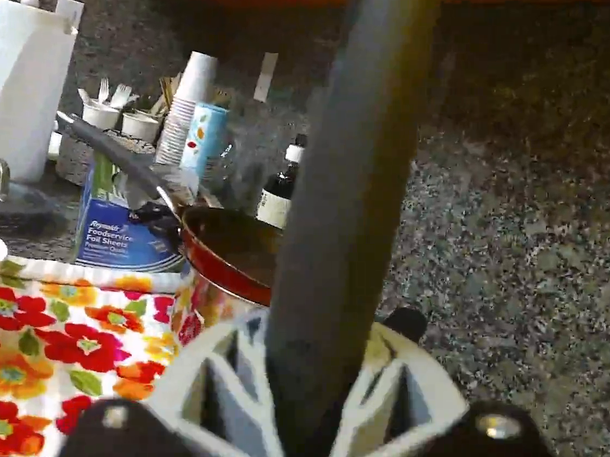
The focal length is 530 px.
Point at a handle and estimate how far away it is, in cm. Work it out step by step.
Position in the image: (344, 213)
Edges: (298, 181), (400, 206)
Size in the image = √((400 - 298)² + (206 - 181)²) = 105 px
Actual size ≈ 1.7 cm
Distance from the camera = focal length × actual size / size in the image = 530 × 1.7 / 105 = 8.6 cm
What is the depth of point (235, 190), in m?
1.214
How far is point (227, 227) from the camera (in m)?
0.583
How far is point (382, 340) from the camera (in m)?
0.096
